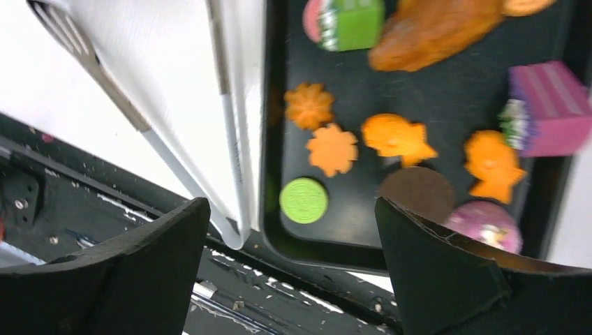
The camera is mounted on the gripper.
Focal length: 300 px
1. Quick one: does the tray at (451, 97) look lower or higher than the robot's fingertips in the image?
higher
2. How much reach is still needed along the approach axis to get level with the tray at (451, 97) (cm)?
12.1 cm
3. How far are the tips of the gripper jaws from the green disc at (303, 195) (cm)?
13.3 cm
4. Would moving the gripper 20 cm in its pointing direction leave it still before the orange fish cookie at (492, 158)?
nope
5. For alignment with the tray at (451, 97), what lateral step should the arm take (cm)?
right: 13.1 cm
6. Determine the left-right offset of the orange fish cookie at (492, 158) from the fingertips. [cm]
right: 15.9 cm
